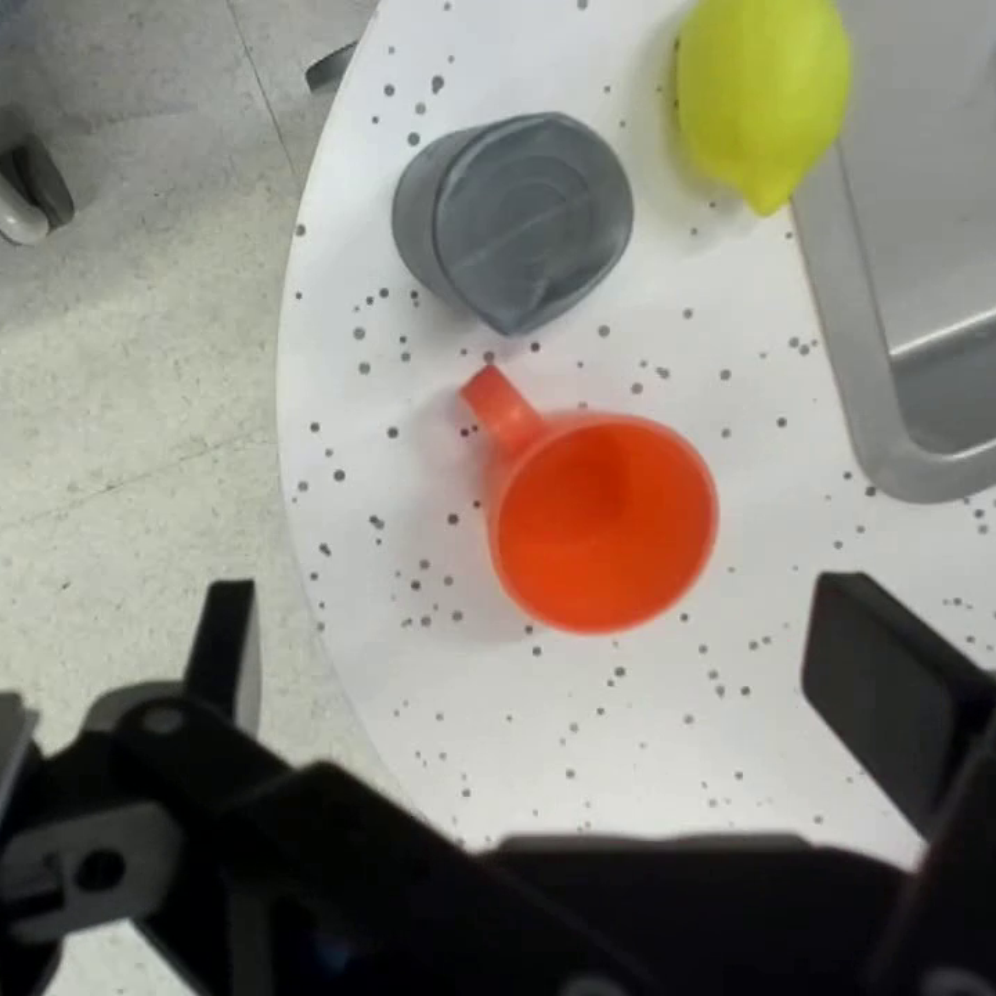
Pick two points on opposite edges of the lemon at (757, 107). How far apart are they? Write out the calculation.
True size: about 3.7 cm
Edges: (675, 107), (845, 107)
Size in the image = 845 - 675 = 170 px
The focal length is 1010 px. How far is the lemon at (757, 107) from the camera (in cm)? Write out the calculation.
Depth = focal length * true size / size in the image = 1010 * 3.7 / 170 = 22.0 cm
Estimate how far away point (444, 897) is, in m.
0.079
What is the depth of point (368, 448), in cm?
28.4
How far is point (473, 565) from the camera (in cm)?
29.3
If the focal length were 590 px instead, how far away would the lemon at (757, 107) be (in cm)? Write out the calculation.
Depth = focal length * true size / size in the image = 590 * 3.7 / 170 = 12.8 cm
